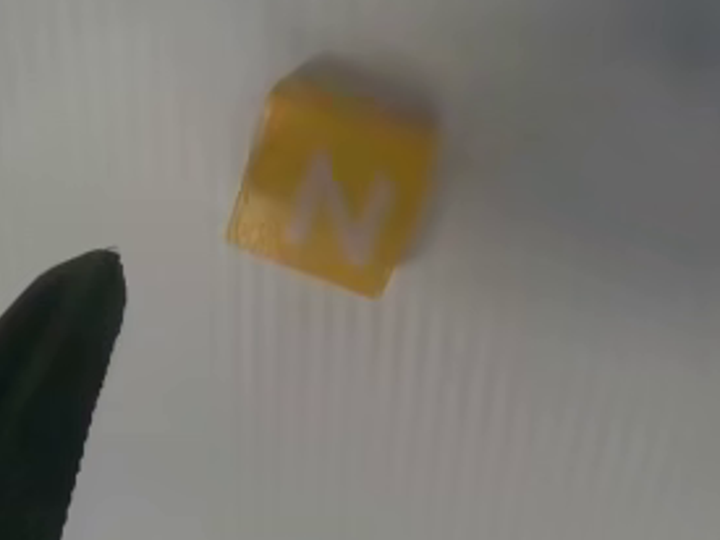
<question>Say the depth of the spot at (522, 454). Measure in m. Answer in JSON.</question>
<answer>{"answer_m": 0.18}</answer>
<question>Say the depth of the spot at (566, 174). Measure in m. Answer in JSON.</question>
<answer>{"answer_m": 0.15}</answer>
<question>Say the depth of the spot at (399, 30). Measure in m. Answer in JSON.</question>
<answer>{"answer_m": 0.15}</answer>
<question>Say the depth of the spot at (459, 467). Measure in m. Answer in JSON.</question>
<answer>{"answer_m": 0.18}</answer>
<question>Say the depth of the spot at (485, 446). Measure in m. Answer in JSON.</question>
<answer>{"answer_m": 0.18}</answer>
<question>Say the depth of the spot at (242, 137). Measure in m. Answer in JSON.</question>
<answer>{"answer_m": 0.16}</answer>
